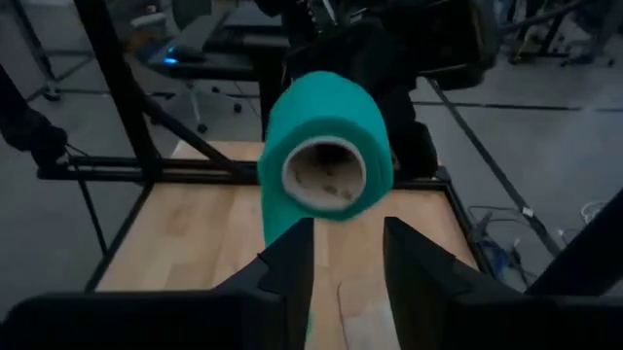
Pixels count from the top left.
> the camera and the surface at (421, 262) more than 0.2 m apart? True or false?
false
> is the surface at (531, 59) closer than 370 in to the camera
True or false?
true
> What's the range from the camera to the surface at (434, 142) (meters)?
2.368 m
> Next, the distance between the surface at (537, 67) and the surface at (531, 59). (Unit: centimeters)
23.0 cm
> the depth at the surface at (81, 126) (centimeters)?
227.3 cm
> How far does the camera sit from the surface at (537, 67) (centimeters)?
359.6 cm
